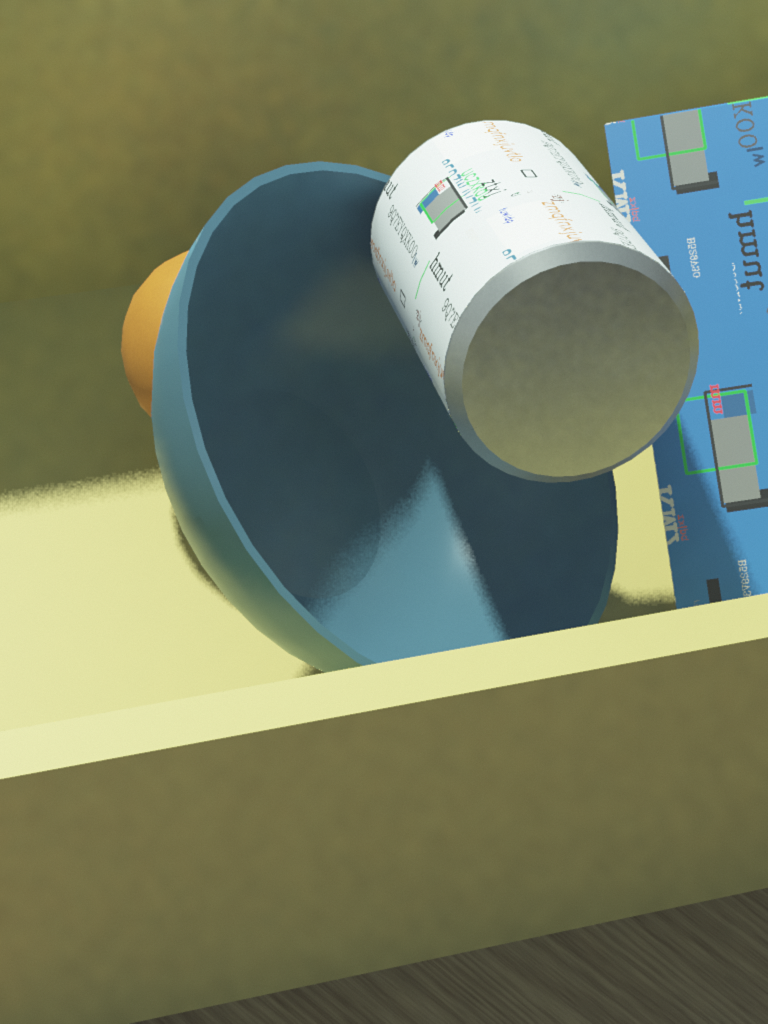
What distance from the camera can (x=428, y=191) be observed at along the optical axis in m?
0.68

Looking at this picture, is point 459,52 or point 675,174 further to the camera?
point 459,52

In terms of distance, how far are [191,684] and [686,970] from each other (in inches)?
7.38

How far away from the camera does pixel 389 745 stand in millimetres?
588

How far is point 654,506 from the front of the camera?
82.4 cm

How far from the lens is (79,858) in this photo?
0.59 m

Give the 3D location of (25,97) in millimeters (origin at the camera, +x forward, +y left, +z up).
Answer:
(765, 121, 140)

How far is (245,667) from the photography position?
2.518 feet

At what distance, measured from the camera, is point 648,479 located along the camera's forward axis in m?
0.83

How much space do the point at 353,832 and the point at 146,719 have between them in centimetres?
8.9

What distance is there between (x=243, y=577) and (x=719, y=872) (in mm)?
198

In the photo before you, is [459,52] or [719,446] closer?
[719,446]

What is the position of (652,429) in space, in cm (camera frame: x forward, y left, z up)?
(64.6, -7.6, 2.3)

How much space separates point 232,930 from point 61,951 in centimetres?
5.1

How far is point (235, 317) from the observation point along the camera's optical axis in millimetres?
716

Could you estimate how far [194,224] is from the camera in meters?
0.84
